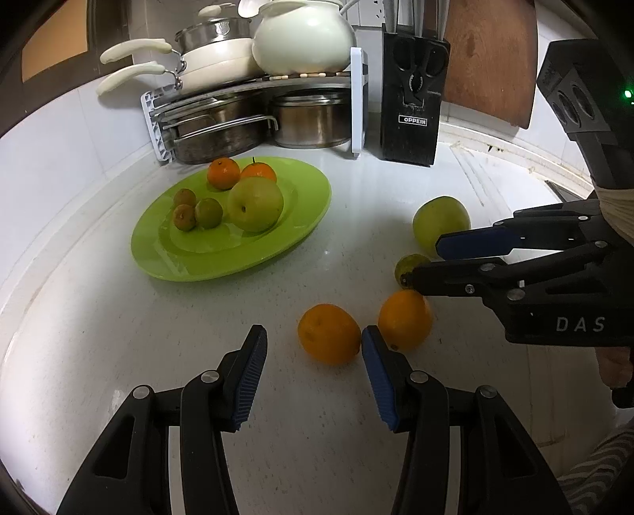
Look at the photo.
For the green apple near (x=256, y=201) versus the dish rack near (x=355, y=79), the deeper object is the dish rack.
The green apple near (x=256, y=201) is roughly 0.05 m across.
